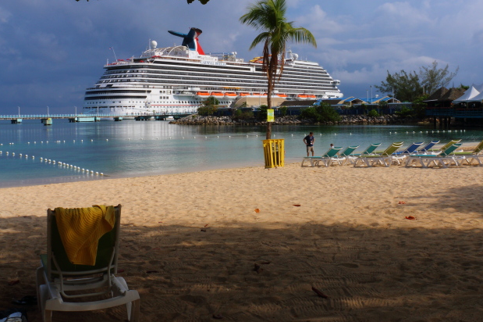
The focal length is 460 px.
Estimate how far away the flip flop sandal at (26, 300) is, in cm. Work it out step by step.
Edge pixels: (12, 301), (37, 301)
Actual span ≈ 15.8 cm
Span in the image = 37 - 12 = 25 px
Depth = focal length · actual span / span in the image = 460 · 15.8 / 25 = 290.7 cm
